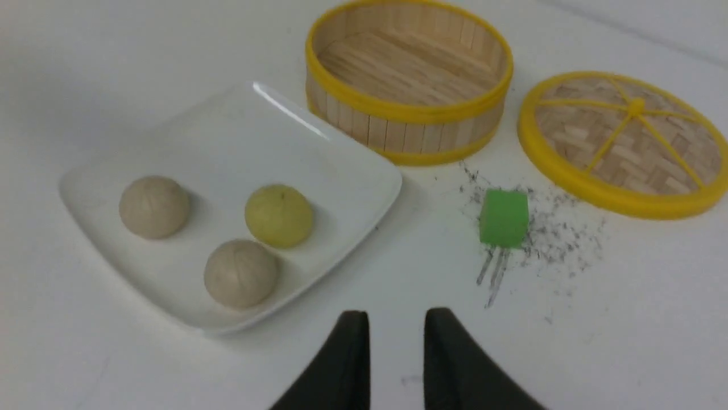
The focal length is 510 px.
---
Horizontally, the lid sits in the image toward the right.
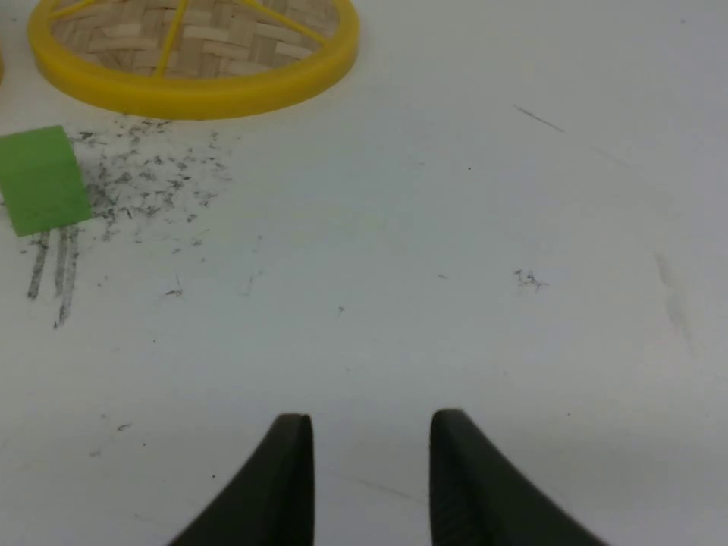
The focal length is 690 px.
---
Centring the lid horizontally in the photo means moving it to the right.
